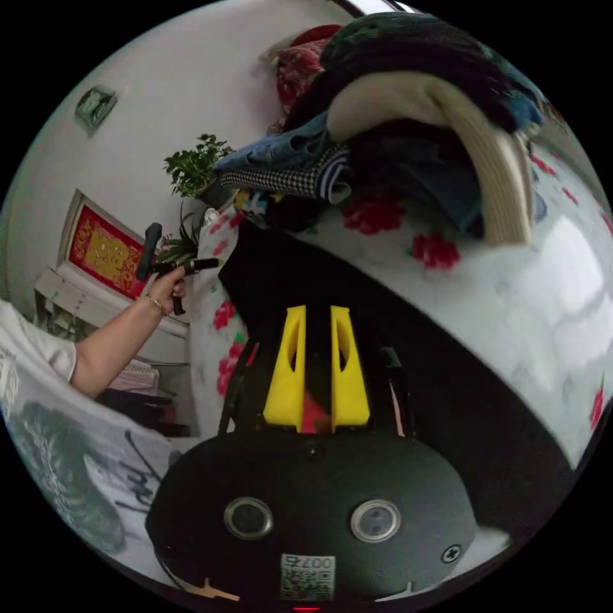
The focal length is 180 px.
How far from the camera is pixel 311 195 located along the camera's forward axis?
1.104 ft

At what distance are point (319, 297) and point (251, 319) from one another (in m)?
0.169

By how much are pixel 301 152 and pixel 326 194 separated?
101 millimetres

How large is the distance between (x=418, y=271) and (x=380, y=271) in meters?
0.066

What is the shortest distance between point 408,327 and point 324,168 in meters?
0.341

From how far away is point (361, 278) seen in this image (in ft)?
1.005

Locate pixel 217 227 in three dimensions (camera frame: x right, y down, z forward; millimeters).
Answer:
(-478, -461, 835)

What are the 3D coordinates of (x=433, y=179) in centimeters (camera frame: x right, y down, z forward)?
(18.1, -18.7, 16.9)

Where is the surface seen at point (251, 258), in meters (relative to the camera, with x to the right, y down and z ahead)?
(-0.158, -0.159, 0.498)

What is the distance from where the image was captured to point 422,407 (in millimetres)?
182

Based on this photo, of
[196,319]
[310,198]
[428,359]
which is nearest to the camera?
[428,359]

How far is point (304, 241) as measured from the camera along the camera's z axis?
1.386ft

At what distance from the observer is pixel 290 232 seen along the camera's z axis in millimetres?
456

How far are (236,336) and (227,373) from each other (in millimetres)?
87

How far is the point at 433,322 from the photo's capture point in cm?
21.7

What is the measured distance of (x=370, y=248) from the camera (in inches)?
12.73

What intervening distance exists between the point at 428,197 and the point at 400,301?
16.9 centimetres

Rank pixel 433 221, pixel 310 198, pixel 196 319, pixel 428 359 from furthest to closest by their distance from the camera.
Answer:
pixel 196 319, pixel 310 198, pixel 433 221, pixel 428 359

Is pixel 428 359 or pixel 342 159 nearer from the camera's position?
pixel 428 359

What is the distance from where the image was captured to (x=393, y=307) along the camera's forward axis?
258 millimetres

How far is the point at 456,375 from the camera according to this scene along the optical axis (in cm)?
17.5

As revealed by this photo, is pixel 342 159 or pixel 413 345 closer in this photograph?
pixel 413 345

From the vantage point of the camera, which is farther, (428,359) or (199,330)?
(199,330)
